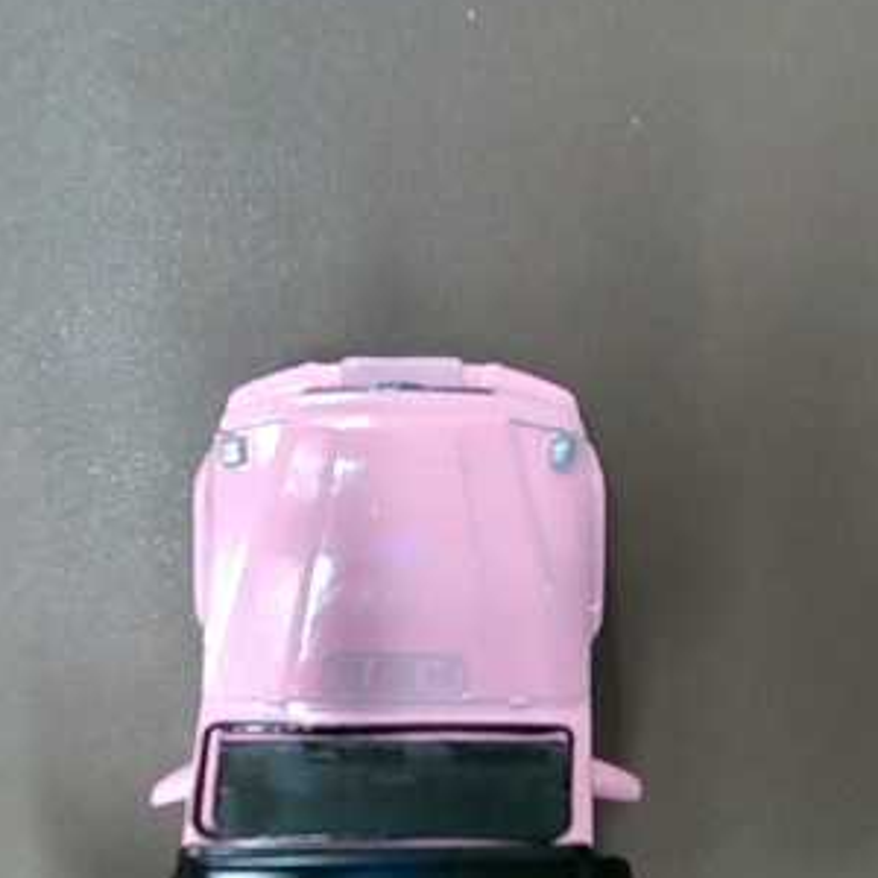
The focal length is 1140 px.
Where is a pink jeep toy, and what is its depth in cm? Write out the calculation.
Position in the image: (399, 510)
Opposite edges: (396, 358), (396, 841)
Size in pixels = 841 - 358 = 483 px
Physical size: about 5.6 cm
Depth = focal length * physical size / size in pixels = 1140 * 5.6 / 483 = 13.2 cm
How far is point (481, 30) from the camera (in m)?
0.16
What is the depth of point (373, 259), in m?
0.16
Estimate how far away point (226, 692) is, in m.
0.12
